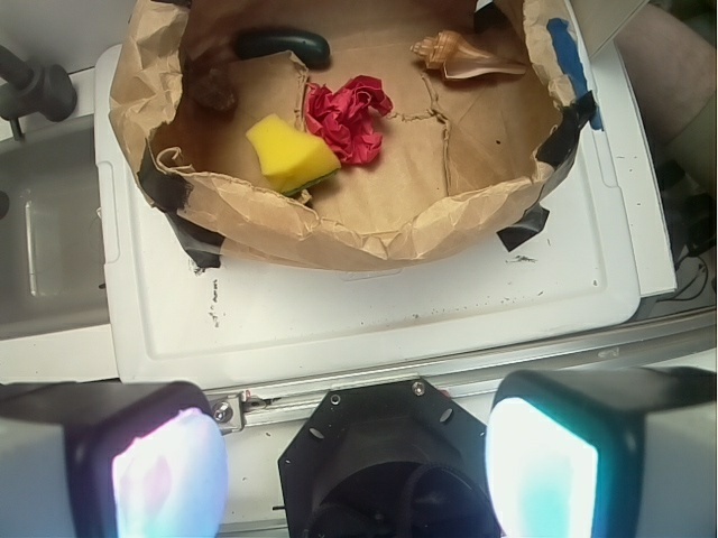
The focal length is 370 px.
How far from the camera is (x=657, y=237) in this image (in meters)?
0.28

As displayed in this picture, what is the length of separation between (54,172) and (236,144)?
227 mm

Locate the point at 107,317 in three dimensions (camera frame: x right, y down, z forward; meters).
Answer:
(-0.204, 0.038, 0.314)

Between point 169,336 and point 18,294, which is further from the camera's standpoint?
point 18,294

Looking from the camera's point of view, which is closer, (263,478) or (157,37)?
(157,37)

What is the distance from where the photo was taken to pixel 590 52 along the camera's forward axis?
28.4 cm

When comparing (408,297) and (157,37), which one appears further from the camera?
(408,297)

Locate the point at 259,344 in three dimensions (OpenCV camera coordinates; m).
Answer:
(-0.062, 0.054, 0.283)

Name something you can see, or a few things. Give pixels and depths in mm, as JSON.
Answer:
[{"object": "bag", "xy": [338, 230], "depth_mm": 153}, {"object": "sponge", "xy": [293, 152], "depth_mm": 241}, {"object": "flower", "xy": [346, 118], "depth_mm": 245}, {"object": "white tray", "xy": [370, 315], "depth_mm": 282}, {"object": "shell", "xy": [462, 58], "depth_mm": 268}, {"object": "metal rail", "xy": [471, 376], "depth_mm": 277}]

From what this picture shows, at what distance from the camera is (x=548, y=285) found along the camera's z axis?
281 millimetres

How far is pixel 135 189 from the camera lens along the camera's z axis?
0.29 m

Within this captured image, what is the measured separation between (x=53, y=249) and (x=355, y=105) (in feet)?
1.16

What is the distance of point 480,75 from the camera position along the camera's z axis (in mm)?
285

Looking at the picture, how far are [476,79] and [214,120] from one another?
0.21 metres

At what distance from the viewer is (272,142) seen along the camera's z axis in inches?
9.74

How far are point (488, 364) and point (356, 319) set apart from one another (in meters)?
0.11

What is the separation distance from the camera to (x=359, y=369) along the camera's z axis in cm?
28.2

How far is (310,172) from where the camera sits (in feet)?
0.82
